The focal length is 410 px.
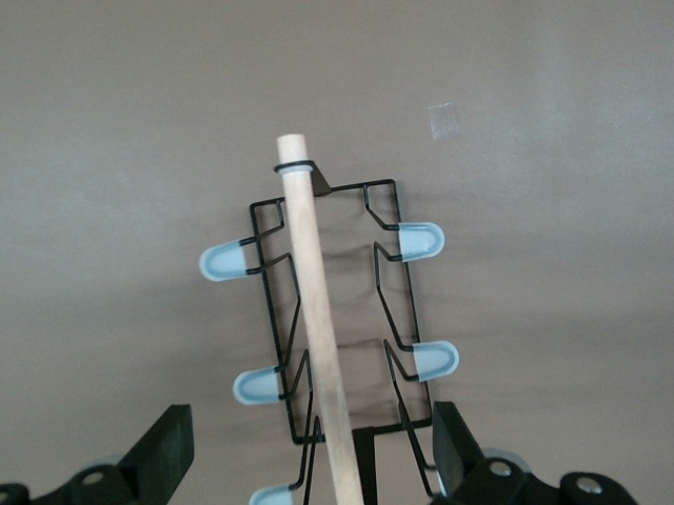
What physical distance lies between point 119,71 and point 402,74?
254mm

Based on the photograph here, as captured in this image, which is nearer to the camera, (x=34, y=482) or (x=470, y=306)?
(x=470, y=306)

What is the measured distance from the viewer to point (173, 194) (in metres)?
0.372

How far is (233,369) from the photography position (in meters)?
0.385

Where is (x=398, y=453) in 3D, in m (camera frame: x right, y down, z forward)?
(0.055, 0.187, 0.385)

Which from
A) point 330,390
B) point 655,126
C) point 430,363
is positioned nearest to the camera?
point 330,390

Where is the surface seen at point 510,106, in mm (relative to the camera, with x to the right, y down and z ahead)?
(149, -132, 355)

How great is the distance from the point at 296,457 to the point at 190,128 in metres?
0.323

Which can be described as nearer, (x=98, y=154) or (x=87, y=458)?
(x=98, y=154)

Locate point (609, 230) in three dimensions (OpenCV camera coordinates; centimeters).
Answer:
(24.0, -2.3, 36.1)

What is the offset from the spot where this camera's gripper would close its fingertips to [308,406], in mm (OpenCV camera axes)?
(-20, 79, 219)

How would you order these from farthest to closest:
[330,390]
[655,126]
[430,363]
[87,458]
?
[87,458]
[655,126]
[430,363]
[330,390]

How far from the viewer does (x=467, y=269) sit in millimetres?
369

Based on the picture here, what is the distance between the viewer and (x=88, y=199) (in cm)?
37.5

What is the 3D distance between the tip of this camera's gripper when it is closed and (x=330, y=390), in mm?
41

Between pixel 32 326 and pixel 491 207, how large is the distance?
445 millimetres

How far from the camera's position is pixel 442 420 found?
133mm

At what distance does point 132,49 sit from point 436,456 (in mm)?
402

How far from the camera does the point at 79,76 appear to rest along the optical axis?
366 mm

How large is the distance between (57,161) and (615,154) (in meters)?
0.503

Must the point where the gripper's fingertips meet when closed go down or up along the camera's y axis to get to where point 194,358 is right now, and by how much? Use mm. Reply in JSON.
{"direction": "down", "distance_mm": 34}

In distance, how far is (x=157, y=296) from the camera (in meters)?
0.381

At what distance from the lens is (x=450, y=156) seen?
1.181ft

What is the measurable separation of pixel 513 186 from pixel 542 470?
268 millimetres

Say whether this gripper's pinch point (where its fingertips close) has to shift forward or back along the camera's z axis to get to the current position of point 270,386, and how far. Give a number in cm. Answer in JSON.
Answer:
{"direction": "forward", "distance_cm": 6.7}

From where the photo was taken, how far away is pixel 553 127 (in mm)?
355
